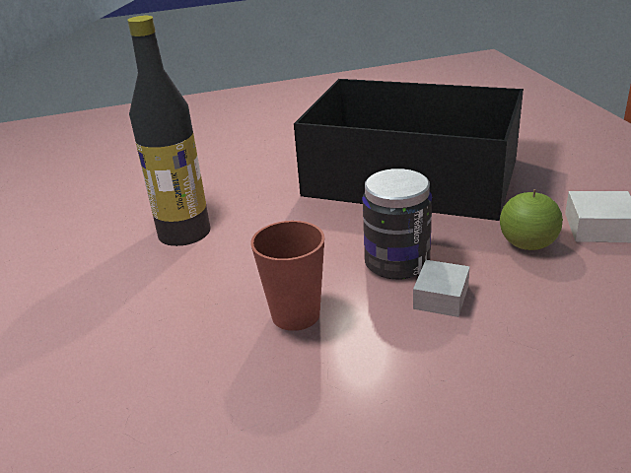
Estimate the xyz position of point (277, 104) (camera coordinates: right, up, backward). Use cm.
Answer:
(-7.9, 27.3, -135.0)

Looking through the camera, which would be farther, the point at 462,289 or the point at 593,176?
the point at 593,176

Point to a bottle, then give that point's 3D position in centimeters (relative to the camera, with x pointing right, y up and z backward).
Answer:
(166, 144), at (-19.0, 11.7, -82.6)

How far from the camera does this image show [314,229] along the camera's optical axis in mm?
724

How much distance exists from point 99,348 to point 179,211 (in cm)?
22.5

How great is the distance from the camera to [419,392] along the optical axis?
64.3cm

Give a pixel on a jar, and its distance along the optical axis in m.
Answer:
[396, 223], 0.755 m

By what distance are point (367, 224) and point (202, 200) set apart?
251 mm

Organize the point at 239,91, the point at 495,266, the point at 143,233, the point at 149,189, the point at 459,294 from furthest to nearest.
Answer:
1. the point at 239,91
2. the point at 143,233
3. the point at 149,189
4. the point at 495,266
5. the point at 459,294

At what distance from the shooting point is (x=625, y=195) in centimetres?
86.6

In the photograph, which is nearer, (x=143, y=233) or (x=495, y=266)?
(x=495, y=266)

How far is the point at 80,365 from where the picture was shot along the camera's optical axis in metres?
0.711

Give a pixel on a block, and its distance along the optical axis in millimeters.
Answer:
[441,288], 736 millimeters

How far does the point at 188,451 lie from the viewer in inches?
23.63

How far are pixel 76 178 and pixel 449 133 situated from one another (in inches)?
25.03

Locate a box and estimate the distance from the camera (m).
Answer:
[599,216], 0.827 m

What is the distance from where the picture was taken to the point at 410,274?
79.5cm

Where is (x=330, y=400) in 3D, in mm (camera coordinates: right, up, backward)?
(15, -162, -642)

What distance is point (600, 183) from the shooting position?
97.3 cm

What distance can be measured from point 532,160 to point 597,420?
55.1 cm

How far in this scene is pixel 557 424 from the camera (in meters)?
0.598
